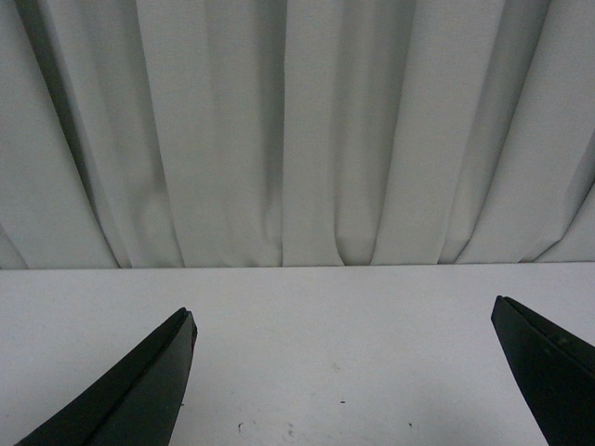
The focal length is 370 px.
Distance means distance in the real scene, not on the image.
1. How far apart, point to point, are the spot at 218,176 and the spot at 542,356?
40.2 cm
2. In this picture, how far from the camera is the spot at 330,369?
39.5 cm
3. Give the 3D distance separating the spot at 114,163 and the spot at 6,295.
25.5 cm
4. Which of the spot at 542,356 and the spot at 218,176 is at the front, depth-wise?
The spot at 542,356
5. depth from camera for the spot at 114,163
43.3 cm
6. How much larger is the depth of the spot at 230,267 than that of the spot at 564,172?
11.6 cm
7. Please determine how far apart the spot at 564,172 and the spot at 230,267 are.
44.7 cm
8. From this vantage point, how far off is the spot at 6,295?
49.8 cm
